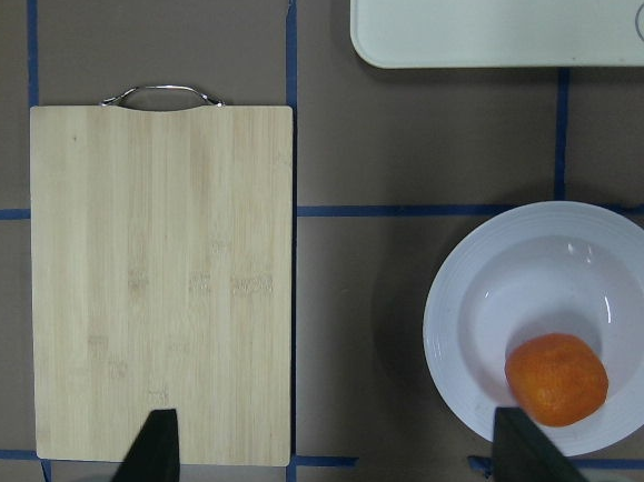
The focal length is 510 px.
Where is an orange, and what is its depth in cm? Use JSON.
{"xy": [558, 382], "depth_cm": 40.0}
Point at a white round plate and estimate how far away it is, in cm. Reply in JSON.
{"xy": [548, 268], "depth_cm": 45.5}
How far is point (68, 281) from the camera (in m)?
0.47
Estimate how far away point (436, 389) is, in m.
0.47
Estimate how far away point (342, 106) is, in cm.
45.5
